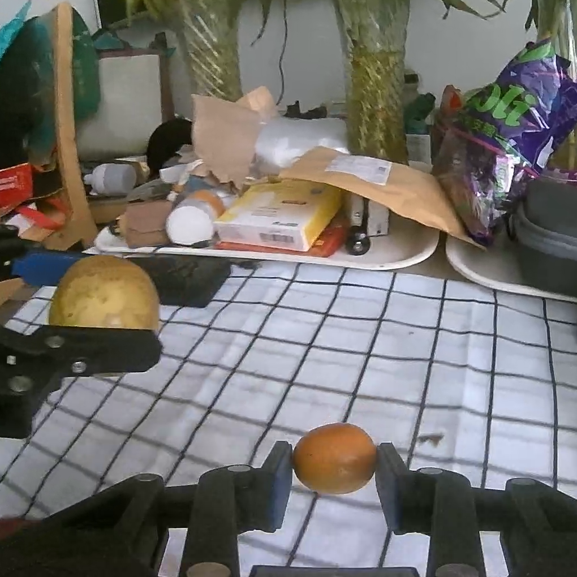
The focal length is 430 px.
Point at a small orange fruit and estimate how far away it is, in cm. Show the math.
Location: (333, 457)
Edge pixels: (334, 423), (334, 495)
Size in pixels = 495 - 423 = 72 px
Actual size ≈ 2.5 cm
Depth = focal length * actual size / size in pixels = 430 * 2.5 / 72 = 14.9 cm
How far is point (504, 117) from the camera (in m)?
0.331
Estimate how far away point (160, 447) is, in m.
0.267
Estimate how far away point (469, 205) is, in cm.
37.5
